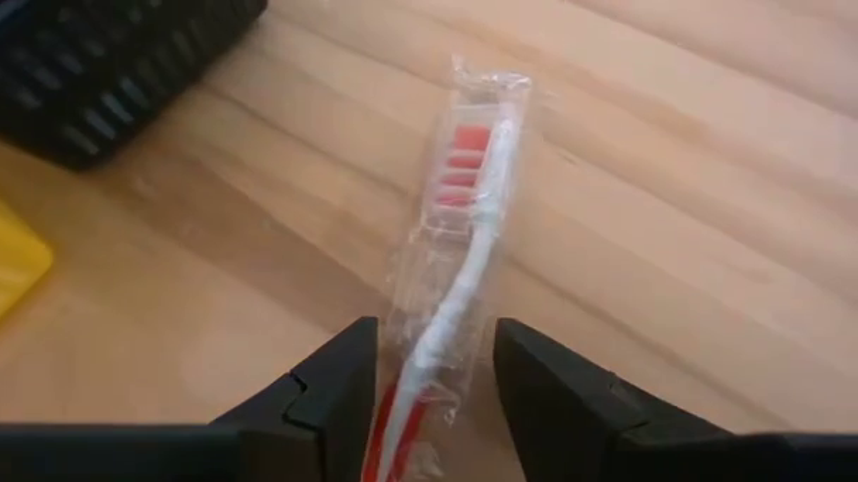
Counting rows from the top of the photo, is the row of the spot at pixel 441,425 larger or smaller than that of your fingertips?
Larger.
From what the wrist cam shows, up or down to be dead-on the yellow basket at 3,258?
Up.
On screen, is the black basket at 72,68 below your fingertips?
No.
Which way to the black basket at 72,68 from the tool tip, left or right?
Left.
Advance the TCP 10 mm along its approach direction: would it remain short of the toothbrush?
Yes.
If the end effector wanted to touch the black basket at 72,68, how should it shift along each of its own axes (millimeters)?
90 mm left; 60 mm up; 22 mm forward.
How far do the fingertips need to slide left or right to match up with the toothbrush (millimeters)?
7 mm right.
